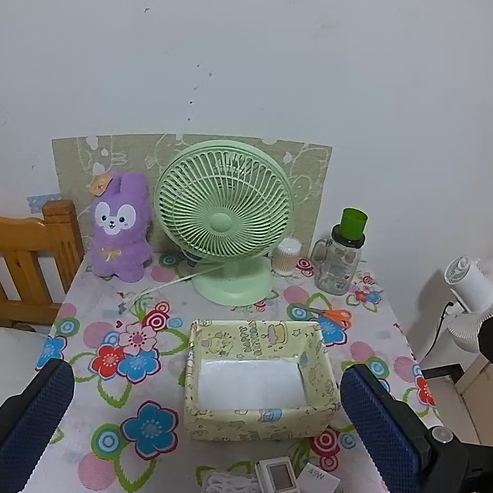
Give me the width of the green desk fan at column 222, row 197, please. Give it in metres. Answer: 0.214 m
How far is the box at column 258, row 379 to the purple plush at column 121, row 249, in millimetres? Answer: 367 mm
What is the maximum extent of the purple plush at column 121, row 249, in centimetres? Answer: 22.5 cm
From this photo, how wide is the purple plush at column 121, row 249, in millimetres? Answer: 113 mm
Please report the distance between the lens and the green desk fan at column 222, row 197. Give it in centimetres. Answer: 44.6 cm
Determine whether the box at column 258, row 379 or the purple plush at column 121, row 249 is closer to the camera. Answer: the box
